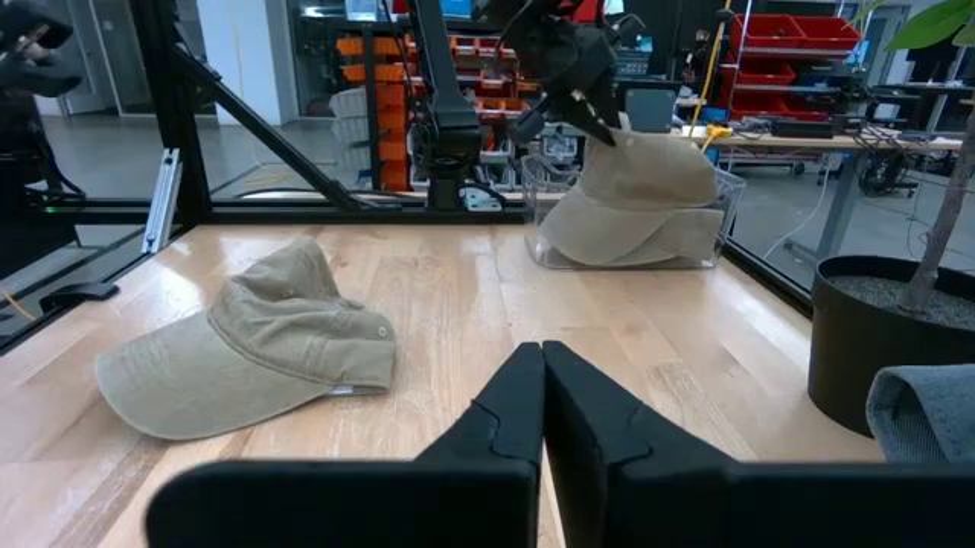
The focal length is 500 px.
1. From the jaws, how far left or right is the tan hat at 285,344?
Looks like 15.6 centimeters to the left.
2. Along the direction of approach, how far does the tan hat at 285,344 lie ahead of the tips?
Something like 21.3 centimeters.
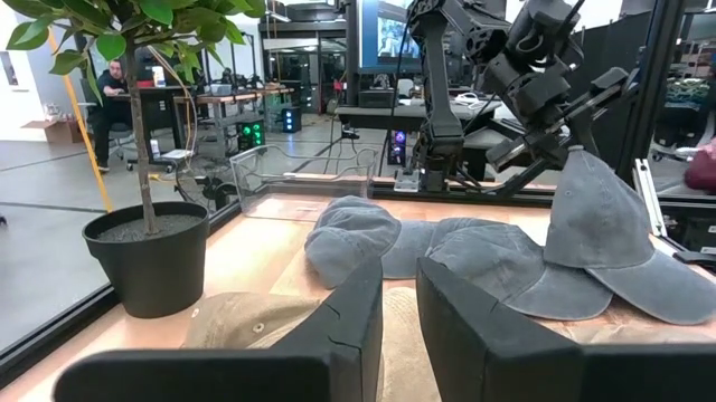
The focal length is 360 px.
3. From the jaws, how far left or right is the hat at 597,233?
Looks like 24.7 centimeters to the right.
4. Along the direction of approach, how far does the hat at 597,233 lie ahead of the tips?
Something like 26.2 centimeters.
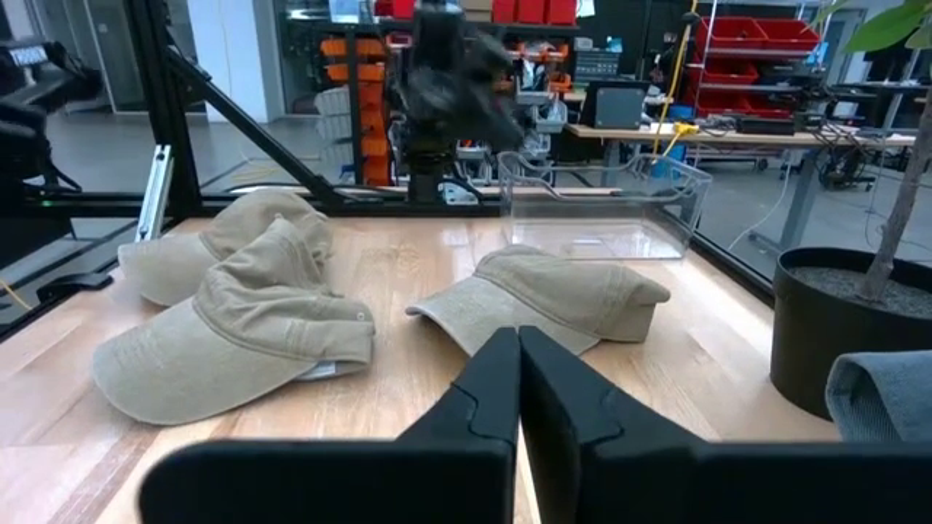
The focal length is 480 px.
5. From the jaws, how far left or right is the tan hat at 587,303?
Looks like 8.7 centimeters to the right.
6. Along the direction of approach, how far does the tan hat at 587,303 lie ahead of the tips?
Something like 26.3 centimeters.
